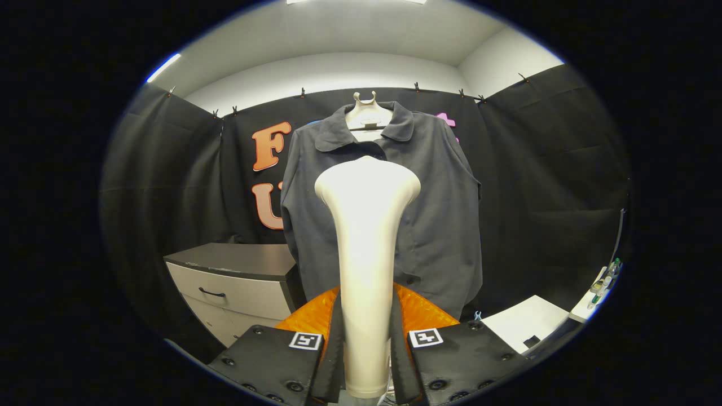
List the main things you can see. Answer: shirt, hanger, pale flared object, gripper, drawer unit, black curtains, orange letters, square markers
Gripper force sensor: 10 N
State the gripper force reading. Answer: 10 N
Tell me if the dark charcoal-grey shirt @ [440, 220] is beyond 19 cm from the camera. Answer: yes
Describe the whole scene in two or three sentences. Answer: A dark grey collared shirt hangs on a pale hanger in front of black curtains, with orange letters fixed to the curtain on the left. A pale, smooth object with a flared end stands upright in the foreground, held between the gripper's jaws. A low drawer unit with a dark top is on the left, and a white surface is on the lower right.
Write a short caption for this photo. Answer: Dark grey shirt hanging before black curtains
